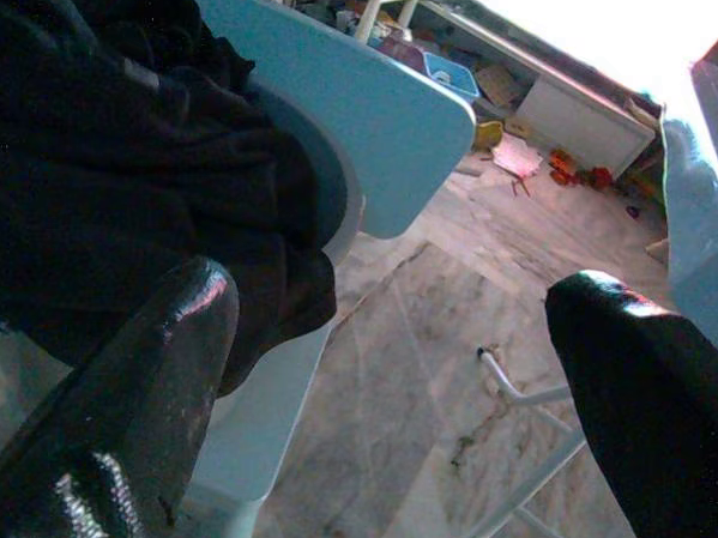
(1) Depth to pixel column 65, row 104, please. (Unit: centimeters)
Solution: About 21.8 centimeters.
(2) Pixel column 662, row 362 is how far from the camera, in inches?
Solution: It's about 2.6 inches away.
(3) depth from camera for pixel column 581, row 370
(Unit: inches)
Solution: Close to 3.5 inches.
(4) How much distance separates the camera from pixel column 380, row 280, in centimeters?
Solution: It's 118.8 centimeters away.
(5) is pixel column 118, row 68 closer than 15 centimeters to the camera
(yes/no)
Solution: no
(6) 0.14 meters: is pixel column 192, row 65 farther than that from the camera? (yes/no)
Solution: yes
